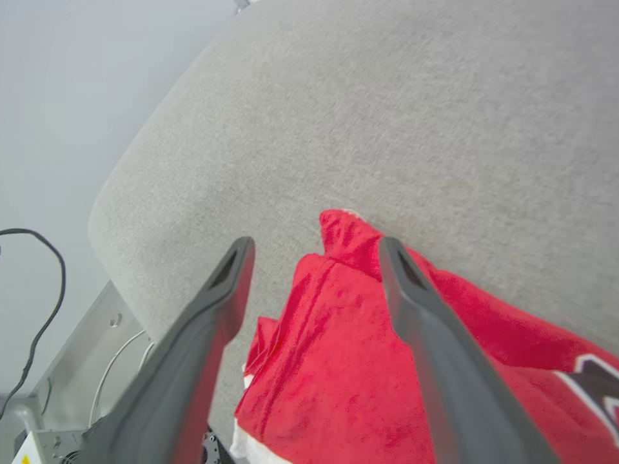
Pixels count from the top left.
Query: What's the range from the camera to the surface at (x=174, y=272)?
(1) 31.2 centimetres
(2) 65.7 centimetres
(3) 14.9 centimetres
Result: (1) 31.2 centimetres
Query: What's the range from the camera to the surface at (x=17, y=292)?
(1) 483.4 centimetres
(2) 138.7 centimetres
(3) 258.9 centimetres
(4) 74.3 centimetres
Result: (4) 74.3 centimetres
Query: What's the range from the camera to the surface at (x=618, y=333)?
(1) 52.1 centimetres
(2) 33.5 centimetres
(3) 21.5 centimetres
(4) 13.8 centimetres
Result: (4) 13.8 centimetres
Query: What's the range from the camera to the surface at (x=488, y=40)?
(1) 9.1 centimetres
(2) 40.3 centimetres
(3) 14.9 centimetres
(4) 24.5 centimetres
Result: (4) 24.5 centimetres
Query: What's the range from the camera to the surface at (x=400, y=29)?
(1) 17.7 centimetres
(2) 51.7 centimetres
(3) 30.2 centimetres
(4) 88.4 centimetres
Result: (3) 30.2 centimetres
Query: What's the range from the camera to the surface at (x=43, y=139)?
(1) 65.6 centimetres
(2) 96.6 centimetres
(3) 44.5 centimetres
Result: (1) 65.6 centimetres
